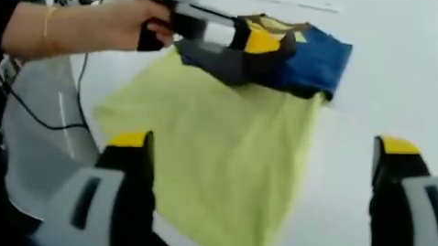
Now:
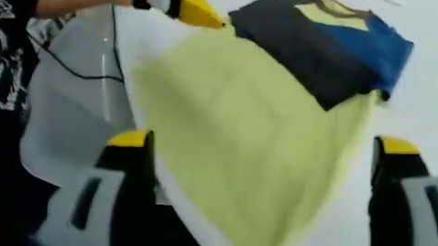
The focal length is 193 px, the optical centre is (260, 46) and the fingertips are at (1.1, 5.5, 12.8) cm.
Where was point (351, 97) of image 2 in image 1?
[296, 103]
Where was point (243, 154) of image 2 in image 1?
[206, 170]
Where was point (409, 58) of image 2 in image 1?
[348, 60]
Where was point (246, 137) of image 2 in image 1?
[207, 155]
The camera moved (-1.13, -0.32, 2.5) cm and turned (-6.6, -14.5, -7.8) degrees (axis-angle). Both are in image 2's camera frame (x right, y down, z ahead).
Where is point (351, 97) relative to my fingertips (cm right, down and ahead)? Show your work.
Match in image 1: (296, 103)
Lens distortion: too large to triangulate
Depth ≈ 21.6 cm
Right of the camera ≈ 11.4 cm
Down from the camera ≈ 6.4 cm
Offset = (right, down, depth) - fingertips = (11.4, 6.4, 21.6) - (1.1, 5.5, 12.8) = (10.3, 0.9, 8.8) cm
Between the fingers? no
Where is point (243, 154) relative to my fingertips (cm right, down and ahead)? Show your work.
Match in image 1: (206, 170)
Lens distortion: too large to triangulate
Depth ≈ 18.9 cm
Right of the camera ≈ -1.9 cm
Down from the camera ≈ 11.9 cm
Offset = (right, down, depth) - fingertips = (-1.9, 11.9, 18.9) - (1.1, 5.5, 12.8) = (-3.0, 6.4, 6.1) cm
Between the fingers? no
